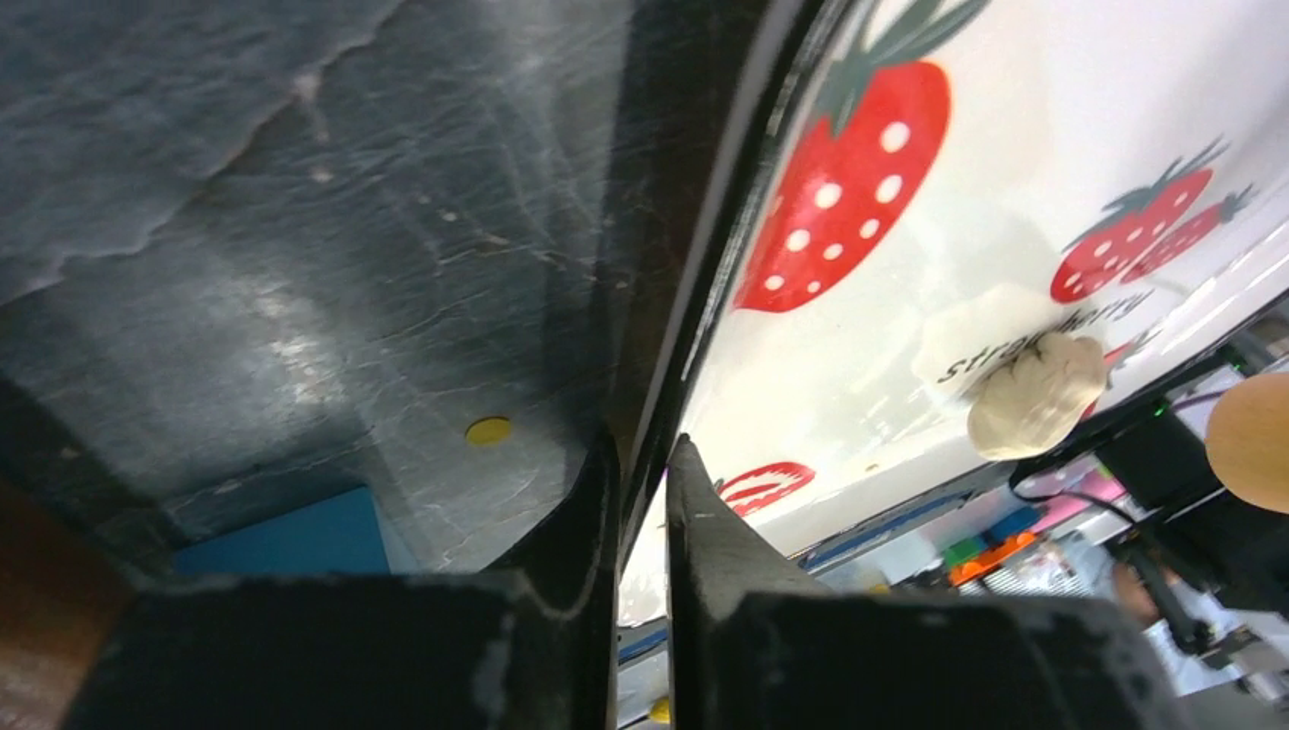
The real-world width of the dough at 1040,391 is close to 3 centimetres.
